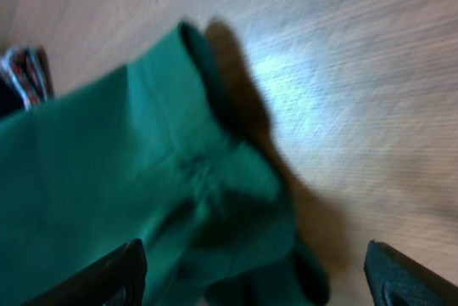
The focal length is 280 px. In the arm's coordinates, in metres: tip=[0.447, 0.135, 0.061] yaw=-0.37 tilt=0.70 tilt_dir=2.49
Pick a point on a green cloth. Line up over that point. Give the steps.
Green cloth: at (127, 162)
Going straight down, the gripper lands at: (345, 191)
Gap right in the image: about -0.139 m
Gap up in the image: about 0.002 m
Image right, in the arm's axes = (cos(yaw), sin(yaw)) = (cos(-0.37), sin(-0.37)) = (0.932, -0.362)
Image up, in the arm's axes = (-sin(yaw), cos(yaw)) = (0.362, 0.932)
Move = gap right * image right + gap up * image up = -0.139 * (0.932, -0.362) + 0.002 * (0.362, 0.932) = (-0.129, 0.052) m
Target = tip + move = (0.447, 0.135) + (-0.129, 0.052) = (0.318, 0.187) m
Distance to move = sqrt((-0.129)^2 + 0.052^2) = 0.139 m
Lined up before the move (within 0.02 m)? 0.139 >= 0.02, so no
